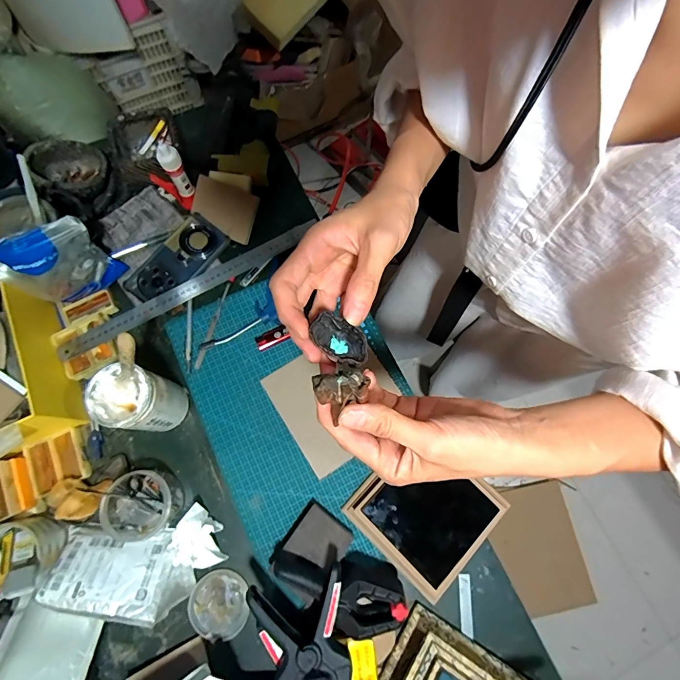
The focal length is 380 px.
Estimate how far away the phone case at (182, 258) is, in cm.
61.5
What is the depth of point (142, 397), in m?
0.474
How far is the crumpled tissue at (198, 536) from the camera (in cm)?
50.6
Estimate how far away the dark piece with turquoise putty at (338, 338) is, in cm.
25.8
